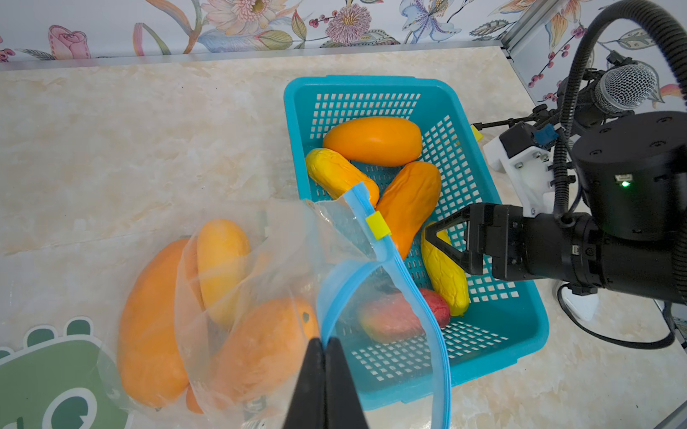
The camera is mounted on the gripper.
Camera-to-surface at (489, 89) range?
622 mm.
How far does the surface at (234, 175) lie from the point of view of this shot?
391 mm.
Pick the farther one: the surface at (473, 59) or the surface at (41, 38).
The surface at (473, 59).
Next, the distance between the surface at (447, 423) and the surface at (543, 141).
257 mm.
